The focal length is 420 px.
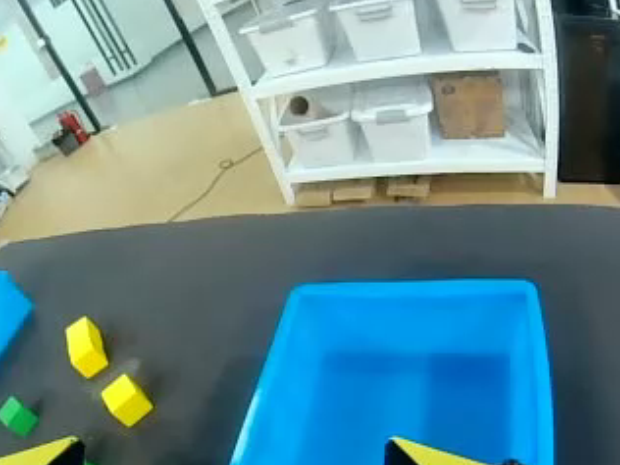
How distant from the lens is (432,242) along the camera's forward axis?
39.6 cm

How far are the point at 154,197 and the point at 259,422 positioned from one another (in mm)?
2261

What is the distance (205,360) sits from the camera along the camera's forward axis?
0.361 meters

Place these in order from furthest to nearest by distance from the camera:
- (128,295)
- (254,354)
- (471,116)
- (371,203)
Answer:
(371,203) > (471,116) > (128,295) > (254,354)

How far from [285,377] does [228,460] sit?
90 millimetres

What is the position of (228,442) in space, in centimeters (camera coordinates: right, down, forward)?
(-6.0, 16.1, 28.7)

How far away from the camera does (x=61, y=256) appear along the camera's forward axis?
2.031ft

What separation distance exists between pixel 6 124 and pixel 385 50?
461.4cm

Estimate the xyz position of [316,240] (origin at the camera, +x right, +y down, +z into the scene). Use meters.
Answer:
(0.007, 0.008, 0.448)

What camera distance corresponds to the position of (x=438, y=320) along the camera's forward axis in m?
0.276

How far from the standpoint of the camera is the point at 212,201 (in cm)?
202.9

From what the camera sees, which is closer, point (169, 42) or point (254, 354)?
point (254, 354)

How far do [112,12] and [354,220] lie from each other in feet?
12.422

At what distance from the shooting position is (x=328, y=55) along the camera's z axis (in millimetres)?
1418

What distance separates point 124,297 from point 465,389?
0.400m

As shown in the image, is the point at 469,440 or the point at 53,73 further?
the point at 53,73

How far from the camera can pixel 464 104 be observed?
1477 millimetres

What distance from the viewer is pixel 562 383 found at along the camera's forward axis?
24.9 cm

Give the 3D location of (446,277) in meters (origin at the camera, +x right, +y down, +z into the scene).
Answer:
(0.123, 0.037, 0.358)

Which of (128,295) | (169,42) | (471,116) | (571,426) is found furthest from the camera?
(169,42)

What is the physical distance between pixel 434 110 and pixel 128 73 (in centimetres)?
312.2

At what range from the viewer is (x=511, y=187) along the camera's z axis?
1552 millimetres

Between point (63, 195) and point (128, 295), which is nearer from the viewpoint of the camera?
point (128, 295)
